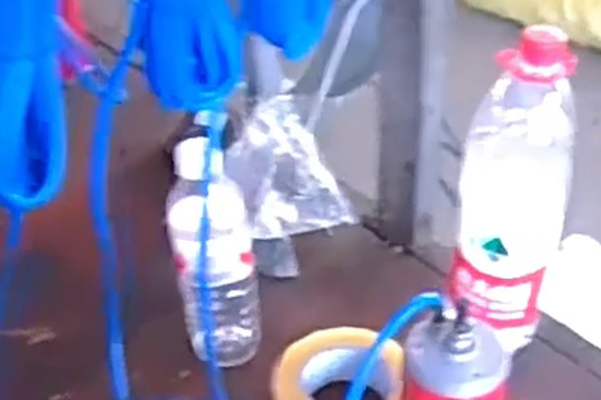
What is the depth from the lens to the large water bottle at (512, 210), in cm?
81.0
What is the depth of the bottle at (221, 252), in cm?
83.1
